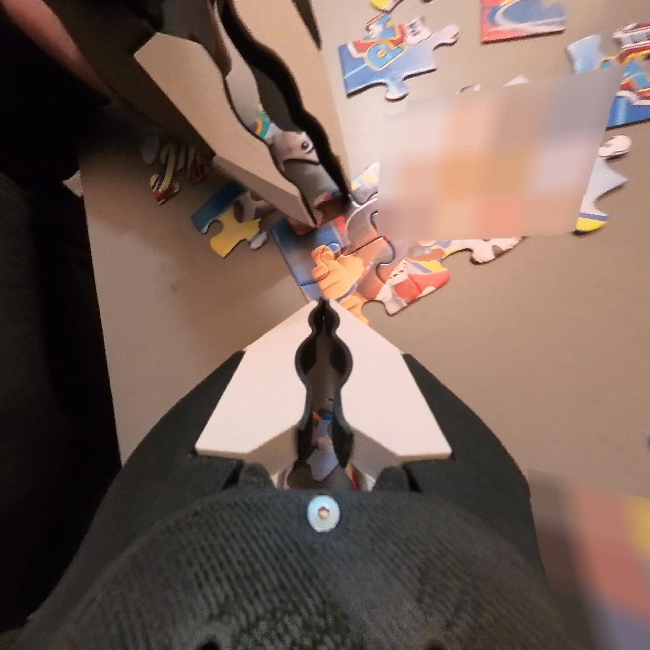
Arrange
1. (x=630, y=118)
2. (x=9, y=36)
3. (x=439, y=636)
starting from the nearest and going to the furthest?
1. (x=439, y=636)
2. (x=630, y=118)
3. (x=9, y=36)

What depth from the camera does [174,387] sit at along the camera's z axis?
0.580 ft

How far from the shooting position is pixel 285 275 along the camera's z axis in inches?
6.84

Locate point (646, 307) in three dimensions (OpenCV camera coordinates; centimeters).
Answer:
(15.4, -0.8, 13.1)

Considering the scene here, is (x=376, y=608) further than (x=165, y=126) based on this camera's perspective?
No

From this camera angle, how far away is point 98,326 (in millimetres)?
205

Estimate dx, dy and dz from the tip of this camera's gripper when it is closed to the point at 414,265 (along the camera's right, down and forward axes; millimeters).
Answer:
(52, -20, 4)

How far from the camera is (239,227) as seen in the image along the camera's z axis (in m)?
0.186

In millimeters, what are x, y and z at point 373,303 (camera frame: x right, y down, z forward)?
(28, -13, 159)

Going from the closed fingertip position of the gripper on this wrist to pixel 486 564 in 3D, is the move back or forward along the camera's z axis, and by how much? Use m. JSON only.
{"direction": "back", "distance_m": 0.109}

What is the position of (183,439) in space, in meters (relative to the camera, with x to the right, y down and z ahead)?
(-0.035, 0.028, 0.067)

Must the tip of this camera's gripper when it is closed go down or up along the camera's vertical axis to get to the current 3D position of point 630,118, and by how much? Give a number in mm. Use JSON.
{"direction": "up", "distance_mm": 95}

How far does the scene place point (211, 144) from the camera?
125 millimetres

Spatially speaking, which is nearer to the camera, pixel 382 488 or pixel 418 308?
pixel 382 488

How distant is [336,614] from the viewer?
39 millimetres

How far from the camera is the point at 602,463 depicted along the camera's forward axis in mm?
124

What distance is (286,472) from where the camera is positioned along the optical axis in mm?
150

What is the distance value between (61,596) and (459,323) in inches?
6.34

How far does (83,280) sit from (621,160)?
35.5 cm

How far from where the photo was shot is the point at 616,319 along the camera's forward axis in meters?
0.132

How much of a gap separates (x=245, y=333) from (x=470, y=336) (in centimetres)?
13.1

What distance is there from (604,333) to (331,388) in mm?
138

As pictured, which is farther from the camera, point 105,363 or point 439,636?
point 105,363

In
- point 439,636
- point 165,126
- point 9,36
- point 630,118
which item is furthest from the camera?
point 9,36

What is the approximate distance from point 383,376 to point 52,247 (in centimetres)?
26.9

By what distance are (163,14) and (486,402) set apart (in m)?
0.225

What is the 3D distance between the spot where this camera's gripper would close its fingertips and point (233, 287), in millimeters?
68
